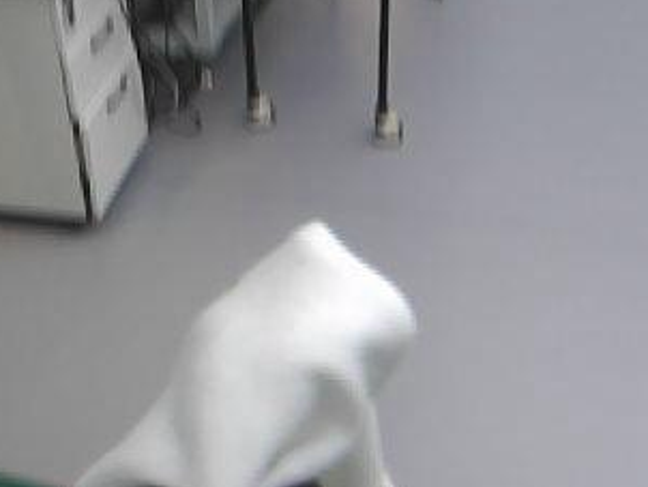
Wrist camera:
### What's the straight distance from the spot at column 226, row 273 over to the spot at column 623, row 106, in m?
1.05

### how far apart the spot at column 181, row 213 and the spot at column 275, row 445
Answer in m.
2.19

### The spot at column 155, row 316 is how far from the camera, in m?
2.02

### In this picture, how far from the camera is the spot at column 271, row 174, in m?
2.37

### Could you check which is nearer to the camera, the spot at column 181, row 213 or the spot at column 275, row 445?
spot at column 275, row 445

